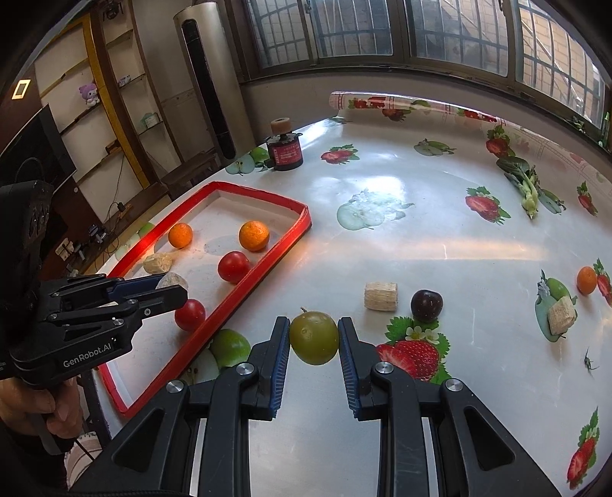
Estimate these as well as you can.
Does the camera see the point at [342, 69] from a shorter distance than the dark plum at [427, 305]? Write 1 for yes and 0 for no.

0

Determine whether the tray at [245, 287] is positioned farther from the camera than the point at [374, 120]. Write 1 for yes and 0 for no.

0

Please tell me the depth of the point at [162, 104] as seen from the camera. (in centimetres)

135.1 cm, roughly.

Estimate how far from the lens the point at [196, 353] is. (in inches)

It's about 7.7 in away.

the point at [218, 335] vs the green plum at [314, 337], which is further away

Farther: the point at [218, 335]

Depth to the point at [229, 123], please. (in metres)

1.582 m or so.

